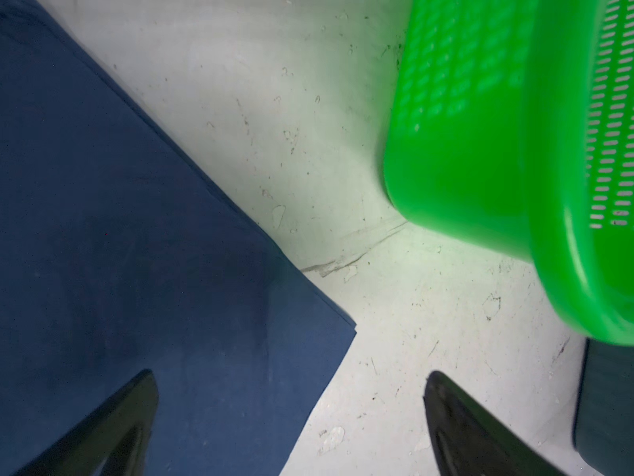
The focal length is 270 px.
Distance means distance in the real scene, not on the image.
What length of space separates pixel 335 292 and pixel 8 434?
144mm

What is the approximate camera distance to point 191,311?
0.383 ft

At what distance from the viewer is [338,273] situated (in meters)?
0.156

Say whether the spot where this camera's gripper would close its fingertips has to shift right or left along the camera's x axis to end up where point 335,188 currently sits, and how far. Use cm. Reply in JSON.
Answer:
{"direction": "right", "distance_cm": 1.9}

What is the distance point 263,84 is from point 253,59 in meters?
0.011

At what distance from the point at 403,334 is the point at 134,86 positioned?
0.195 metres

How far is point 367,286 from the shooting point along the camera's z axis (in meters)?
0.167

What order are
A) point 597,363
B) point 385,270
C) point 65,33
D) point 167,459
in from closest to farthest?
point 65,33 < point 167,459 < point 385,270 < point 597,363

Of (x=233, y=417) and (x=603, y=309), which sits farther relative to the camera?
(x=233, y=417)

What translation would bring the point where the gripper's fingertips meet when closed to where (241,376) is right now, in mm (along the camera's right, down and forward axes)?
(-29, 14, 36)

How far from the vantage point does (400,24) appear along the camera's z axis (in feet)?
0.539

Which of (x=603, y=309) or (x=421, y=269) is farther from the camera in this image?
(x=421, y=269)

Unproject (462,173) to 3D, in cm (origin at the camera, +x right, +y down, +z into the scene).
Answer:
(5.8, -2.4, 11.4)

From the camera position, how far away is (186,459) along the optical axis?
12.0cm

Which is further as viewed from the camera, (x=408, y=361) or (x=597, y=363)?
(x=597, y=363)

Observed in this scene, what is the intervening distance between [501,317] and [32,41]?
1.071 ft

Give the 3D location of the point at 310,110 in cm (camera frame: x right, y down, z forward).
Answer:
(-0.4, -6.2, 13.9)

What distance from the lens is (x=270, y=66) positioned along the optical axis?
0.126 metres

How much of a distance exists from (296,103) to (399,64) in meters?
0.076

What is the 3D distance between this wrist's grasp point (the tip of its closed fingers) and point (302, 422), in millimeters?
73

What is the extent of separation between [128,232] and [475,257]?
0.231 m

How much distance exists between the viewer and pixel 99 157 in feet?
0.313

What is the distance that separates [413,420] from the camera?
19.7 cm

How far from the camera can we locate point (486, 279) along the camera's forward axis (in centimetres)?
22.9

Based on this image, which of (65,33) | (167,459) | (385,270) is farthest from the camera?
(385,270)

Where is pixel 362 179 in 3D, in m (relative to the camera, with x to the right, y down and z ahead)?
(0.026, -0.032, 0.159)

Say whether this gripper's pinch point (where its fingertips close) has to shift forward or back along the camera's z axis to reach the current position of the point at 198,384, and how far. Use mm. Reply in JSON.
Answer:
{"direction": "forward", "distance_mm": 26}
